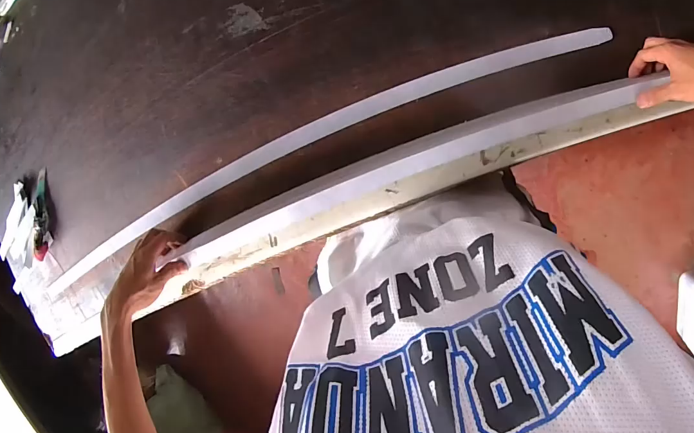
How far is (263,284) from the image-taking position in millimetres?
1472

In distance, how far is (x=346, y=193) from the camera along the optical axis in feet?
1.505

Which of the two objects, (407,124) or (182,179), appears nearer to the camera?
(407,124)

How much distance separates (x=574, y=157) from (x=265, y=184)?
1068 millimetres

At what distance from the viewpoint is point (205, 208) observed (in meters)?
0.538

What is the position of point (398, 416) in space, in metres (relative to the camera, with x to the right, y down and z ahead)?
(0.028, 0.135, 0.244)

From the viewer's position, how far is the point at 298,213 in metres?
0.468

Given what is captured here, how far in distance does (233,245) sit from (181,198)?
102 millimetres

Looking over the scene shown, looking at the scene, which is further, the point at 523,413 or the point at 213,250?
the point at 213,250

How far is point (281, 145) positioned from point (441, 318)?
308 mm

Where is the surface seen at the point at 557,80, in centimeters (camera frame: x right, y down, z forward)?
(24.8, -17.5, 41.9)

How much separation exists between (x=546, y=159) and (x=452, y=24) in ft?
3.134

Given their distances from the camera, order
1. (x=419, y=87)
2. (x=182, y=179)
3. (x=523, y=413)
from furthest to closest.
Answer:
(x=182, y=179), (x=419, y=87), (x=523, y=413)

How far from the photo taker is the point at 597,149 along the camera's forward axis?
1.116 meters

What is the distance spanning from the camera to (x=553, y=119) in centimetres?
40.1

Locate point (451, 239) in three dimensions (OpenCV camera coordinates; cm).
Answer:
(9.6, 2.1, 35.5)

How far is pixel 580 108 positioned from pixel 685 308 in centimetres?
144.3

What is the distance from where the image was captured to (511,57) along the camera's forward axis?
420mm

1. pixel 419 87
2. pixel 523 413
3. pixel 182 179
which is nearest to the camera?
pixel 523 413

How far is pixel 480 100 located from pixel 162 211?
457mm

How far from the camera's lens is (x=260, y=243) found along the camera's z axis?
21.22 inches

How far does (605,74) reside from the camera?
1.318 ft

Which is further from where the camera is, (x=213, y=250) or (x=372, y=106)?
(x=213, y=250)
